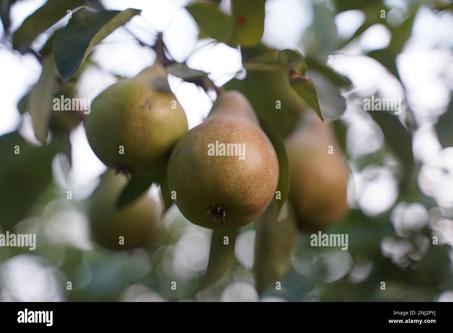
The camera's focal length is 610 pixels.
Q1. Is the pear at pixel (x=222, y=171)'s width under 33 millimetres?
a: Yes
b: No
A1. b

Q2. Compute the depth of the blurred leaf at pixel (x=281, y=158) in camera coordinates.
a: 404 millimetres
b: 701 millimetres
A2. a

Q3. Tell me which of the blurred pear at pixel (x=316, y=174) and the pear at pixel (x=222, y=171) sits nearer to the lens.
a: the blurred pear
b: the pear
A3. b

